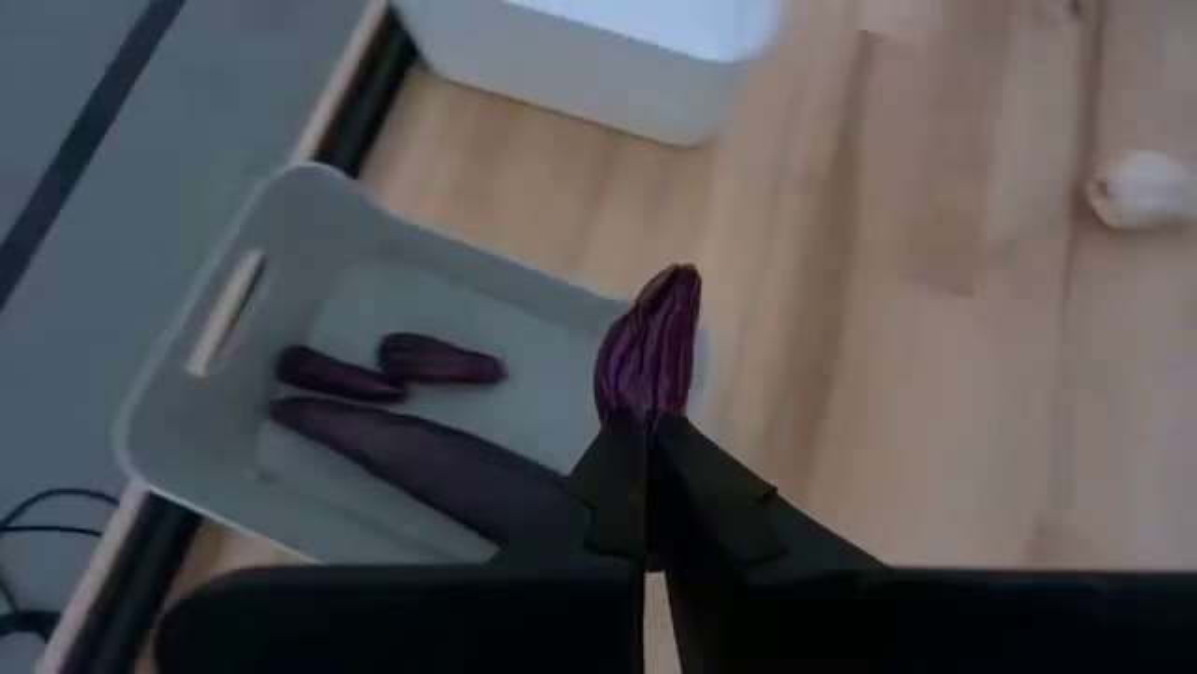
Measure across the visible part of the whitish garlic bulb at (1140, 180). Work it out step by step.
Actual size ≈ 3.9 cm
Endpoints: (1140, 152), (1140, 227)
Size in pixels = 227 - 152 = 75 px
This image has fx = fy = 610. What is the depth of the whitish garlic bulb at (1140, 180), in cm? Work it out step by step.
Depth = focal length * actual size / size in pixels = 610 * 3.9 / 75 = 31.7 cm
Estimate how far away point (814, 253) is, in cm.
32.7
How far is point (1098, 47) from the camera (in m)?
0.364
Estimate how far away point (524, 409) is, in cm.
30.0
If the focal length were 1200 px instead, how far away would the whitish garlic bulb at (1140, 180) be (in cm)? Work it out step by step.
Depth = focal length * actual size / size in pixels = 1200 * 3.9 / 75 = 62.4 cm
